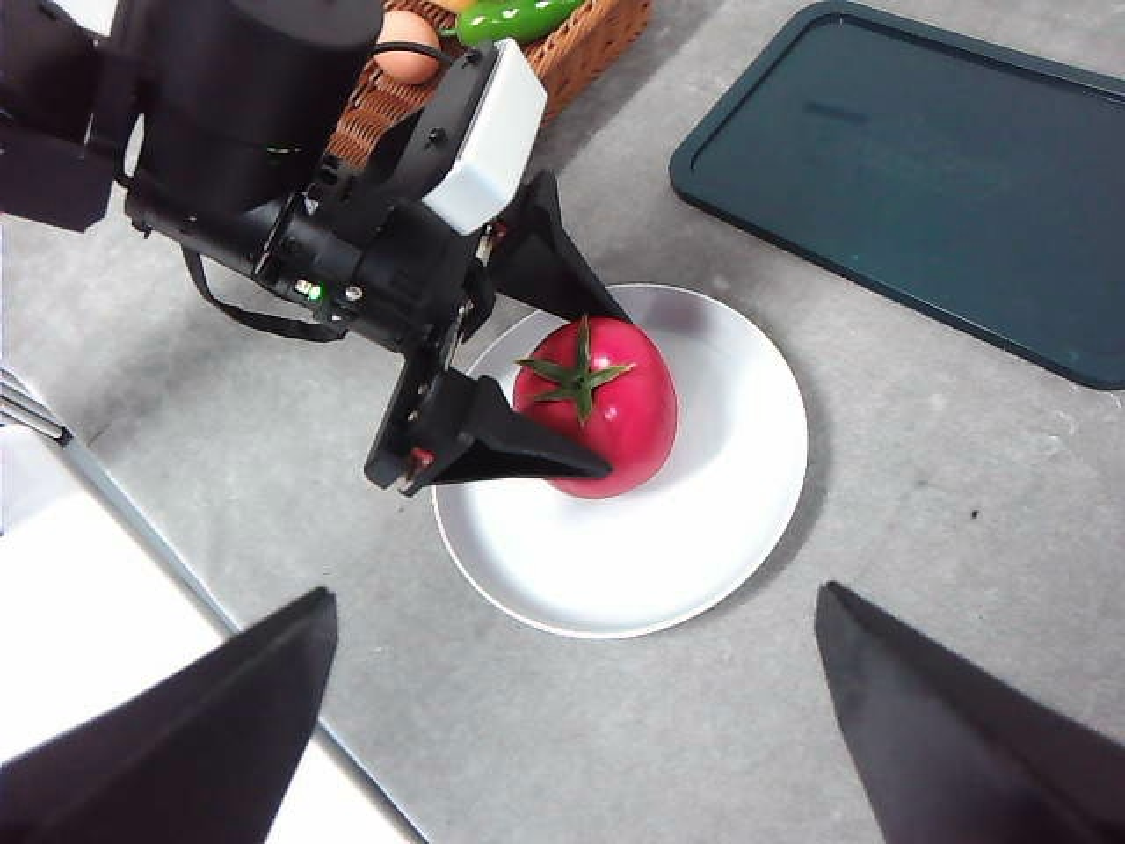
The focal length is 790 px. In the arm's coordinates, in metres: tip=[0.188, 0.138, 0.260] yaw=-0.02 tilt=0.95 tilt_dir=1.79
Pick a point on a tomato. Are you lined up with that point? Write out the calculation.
Tomato: at (609, 412)
Where the gripper would land, going straight down: (757, 786)
Gap right in the image ≈ -0.036 m
Gap up in the image ≈ 0.133 m
Image right, in the arm's axes = (cos(yaw), sin(yaw)) = (cos(-0.02), sin(-0.02)) = (1.000, -0.020)
Image up, in the arm's axes = (-sin(yaw), cos(yaw)) = (0.020, 1.000)
Move = gap right × image right + gap up × image up = -0.036 × (1.000, -0.020) + 0.133 × (0.020, 1.000) = (-0.033, 0.134) m
New position = tip + move = (0.188, 0.138) + (-0.033, 0.134) = (0.155, 0.272) m
Distance to move = √((-0.033)² + 0.134²) = 0.138 m
Lined up (within 0.02 m)? 0.138 ≥ 0.02, so no
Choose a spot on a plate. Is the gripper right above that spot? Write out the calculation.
Plate: at (737, 473)
Where the gripper would land, going straight down: (757, 786)
Gap right in the image ≈ 0.007 m (measured in the arm's xy plane; from this camera angle, the point appears left of the landing spot)
Gap up in the image ≈ 0.132 m
Image right, in the arm's axes = (cos(yaw), sin(yaw)) = (cos(-0.02), sin(-0.02)) = (1.000, -0.020)
Image up, in the arm's axes = (-sin(yaw), cos(yaw)) = (0.020, 1.000)
Move = gap right × image right + gap up × image up = 0.007 × (1.000, -0.020) + 0.132 × (0.020, 1.000) = (0.010, 0.132) m
New position = tip + move = (0.188, 0.138) + (0.010, 0.132) = (0.198, 0.270) m
Distance to move = √(0.010² + 0.132²) = 0.132 m
Lined up (within 0.02 m)? 0.132 ≥ 0.02, so no
